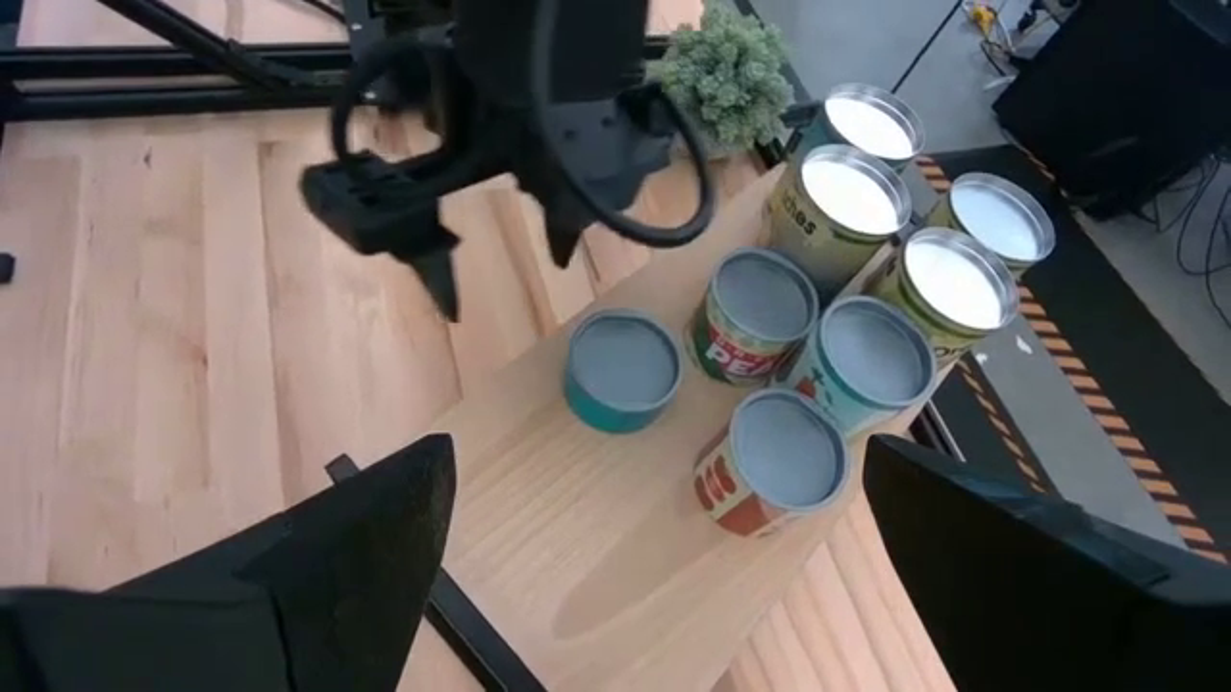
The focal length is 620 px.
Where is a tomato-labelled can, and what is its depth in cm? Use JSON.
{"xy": [772, 471], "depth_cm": 30.6}
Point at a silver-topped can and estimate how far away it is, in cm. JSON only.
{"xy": [839, 200], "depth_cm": 35.0}
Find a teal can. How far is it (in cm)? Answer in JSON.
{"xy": [622, 366], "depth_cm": 34.9}
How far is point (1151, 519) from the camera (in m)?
1.607
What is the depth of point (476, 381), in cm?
51.6
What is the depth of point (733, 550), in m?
0.337
